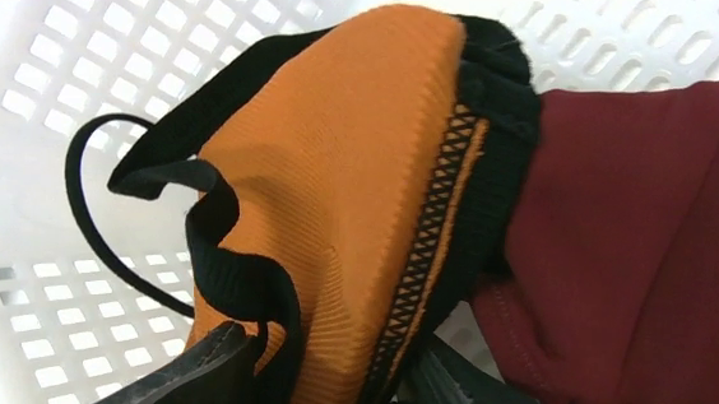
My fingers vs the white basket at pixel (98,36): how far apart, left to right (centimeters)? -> Around 7.4 centimeters left.
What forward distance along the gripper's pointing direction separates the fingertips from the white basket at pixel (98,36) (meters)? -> Approximately 0.094 meters.
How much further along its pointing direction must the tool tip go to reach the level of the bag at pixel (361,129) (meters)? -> Close to 0.010 meters.
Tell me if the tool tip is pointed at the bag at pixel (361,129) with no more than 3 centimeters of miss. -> No
